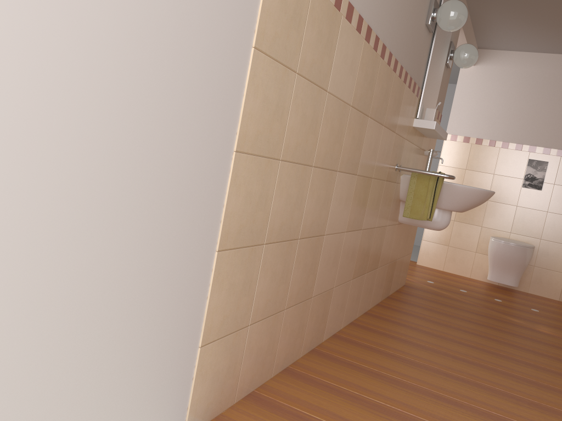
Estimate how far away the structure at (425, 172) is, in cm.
283.6
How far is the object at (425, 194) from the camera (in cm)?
289.8
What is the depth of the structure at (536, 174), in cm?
465.6
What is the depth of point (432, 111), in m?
3.073
